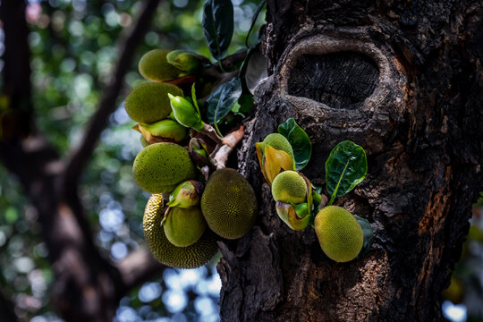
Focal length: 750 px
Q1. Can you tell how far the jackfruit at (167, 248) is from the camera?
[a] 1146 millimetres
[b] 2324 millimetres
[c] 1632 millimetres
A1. [a]

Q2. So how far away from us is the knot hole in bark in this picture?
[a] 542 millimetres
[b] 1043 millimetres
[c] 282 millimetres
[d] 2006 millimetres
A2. [b]

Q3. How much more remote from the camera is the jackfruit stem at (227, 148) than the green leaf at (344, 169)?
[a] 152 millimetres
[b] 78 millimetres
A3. [a]

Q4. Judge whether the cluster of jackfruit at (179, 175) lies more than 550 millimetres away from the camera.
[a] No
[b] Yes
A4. [b]

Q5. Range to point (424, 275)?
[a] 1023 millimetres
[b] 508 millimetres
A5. [a]

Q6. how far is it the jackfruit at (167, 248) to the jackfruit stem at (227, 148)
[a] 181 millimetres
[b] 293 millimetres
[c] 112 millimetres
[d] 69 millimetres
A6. [a]

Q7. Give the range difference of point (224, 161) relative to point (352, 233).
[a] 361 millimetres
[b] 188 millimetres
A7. [b]

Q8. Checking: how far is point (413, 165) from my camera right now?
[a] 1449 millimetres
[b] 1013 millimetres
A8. [b]

